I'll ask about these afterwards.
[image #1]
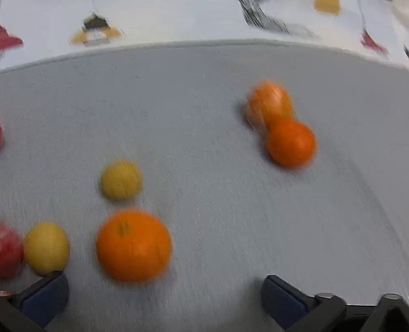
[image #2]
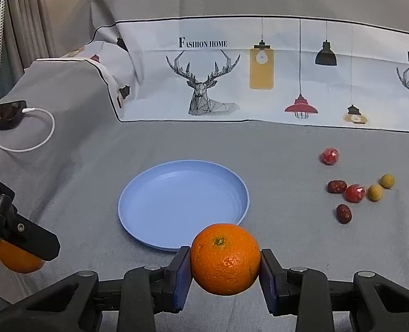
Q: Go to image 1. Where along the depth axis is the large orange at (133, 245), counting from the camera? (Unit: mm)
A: 131
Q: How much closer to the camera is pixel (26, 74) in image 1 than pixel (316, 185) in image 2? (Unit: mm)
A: 228
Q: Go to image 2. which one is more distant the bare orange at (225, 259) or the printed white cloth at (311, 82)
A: printed white cloth
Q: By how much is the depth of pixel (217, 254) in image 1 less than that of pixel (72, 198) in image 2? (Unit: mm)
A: 353
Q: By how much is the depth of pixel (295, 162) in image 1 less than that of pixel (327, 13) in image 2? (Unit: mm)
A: 457
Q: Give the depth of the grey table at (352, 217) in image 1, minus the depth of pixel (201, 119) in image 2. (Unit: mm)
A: -524
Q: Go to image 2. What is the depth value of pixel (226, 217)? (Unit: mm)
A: 441
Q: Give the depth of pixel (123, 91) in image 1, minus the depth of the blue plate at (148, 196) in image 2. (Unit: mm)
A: -236
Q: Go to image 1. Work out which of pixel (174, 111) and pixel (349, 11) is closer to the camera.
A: pixel (174, 111)
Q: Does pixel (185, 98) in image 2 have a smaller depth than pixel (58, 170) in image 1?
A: No
